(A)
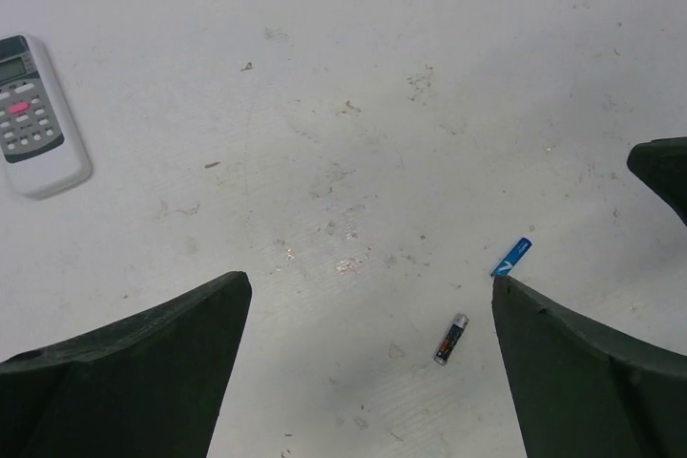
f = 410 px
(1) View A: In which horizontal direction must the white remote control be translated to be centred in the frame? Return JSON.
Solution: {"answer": "right"}
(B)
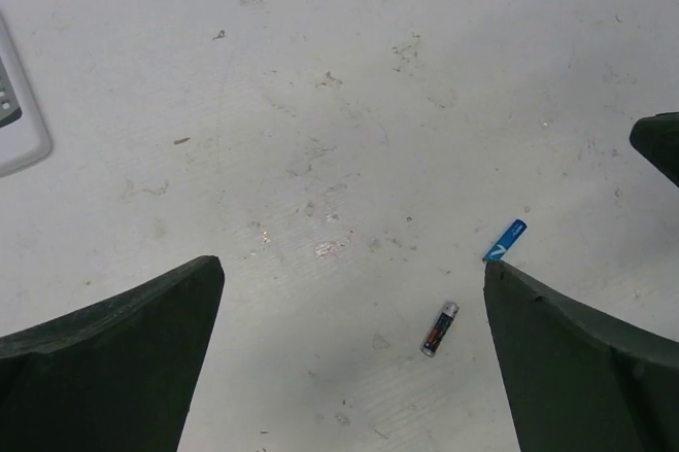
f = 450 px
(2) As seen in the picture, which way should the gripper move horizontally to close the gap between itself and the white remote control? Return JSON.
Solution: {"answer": "left"}
